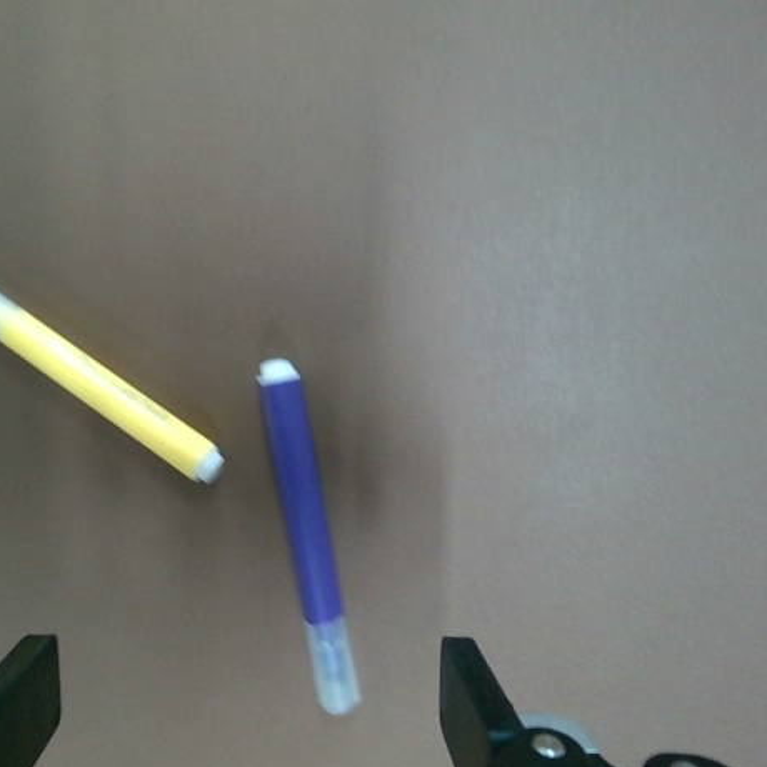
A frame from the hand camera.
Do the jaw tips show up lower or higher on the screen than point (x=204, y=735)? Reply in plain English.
The jaw tips are higher in the 2D image.
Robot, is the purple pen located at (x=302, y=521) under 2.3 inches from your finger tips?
No.
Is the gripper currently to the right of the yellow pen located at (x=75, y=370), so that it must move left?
Yes.
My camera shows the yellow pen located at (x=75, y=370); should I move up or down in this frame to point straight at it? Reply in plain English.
Head up to aim at the yellow pen located at (x=75, y=370).
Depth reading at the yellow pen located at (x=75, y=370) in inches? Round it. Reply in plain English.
10 inches from the camera.
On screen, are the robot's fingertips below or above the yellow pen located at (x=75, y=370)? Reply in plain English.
In the photo, the robot's fingertips are below the yellow pen located at (x=75, y=370).
